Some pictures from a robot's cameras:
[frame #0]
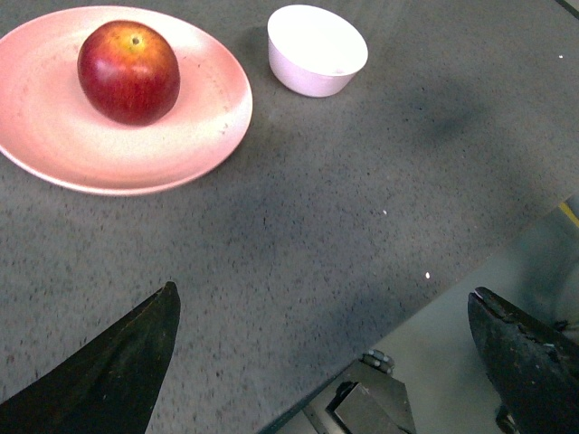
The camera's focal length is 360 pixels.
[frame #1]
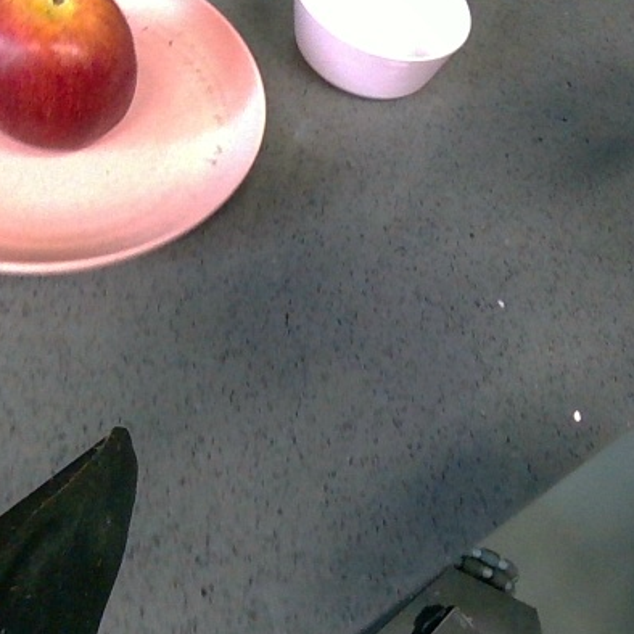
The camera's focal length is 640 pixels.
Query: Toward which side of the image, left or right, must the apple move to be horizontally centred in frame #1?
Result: Right
